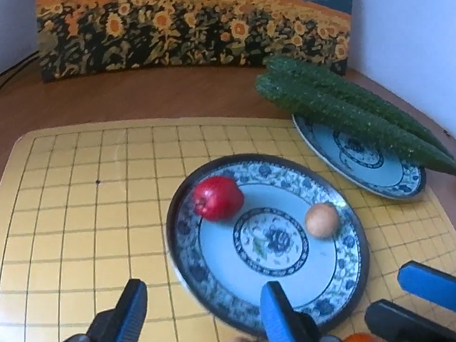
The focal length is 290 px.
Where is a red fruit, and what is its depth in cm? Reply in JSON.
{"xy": [217, 196], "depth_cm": 18.3}
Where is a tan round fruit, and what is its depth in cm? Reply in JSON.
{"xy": [321, 220], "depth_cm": 18.8}
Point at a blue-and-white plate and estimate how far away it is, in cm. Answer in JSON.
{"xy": [225, 262], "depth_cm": 18.3}
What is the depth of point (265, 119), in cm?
29.6
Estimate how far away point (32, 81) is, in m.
0.314
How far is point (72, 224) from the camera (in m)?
0.191
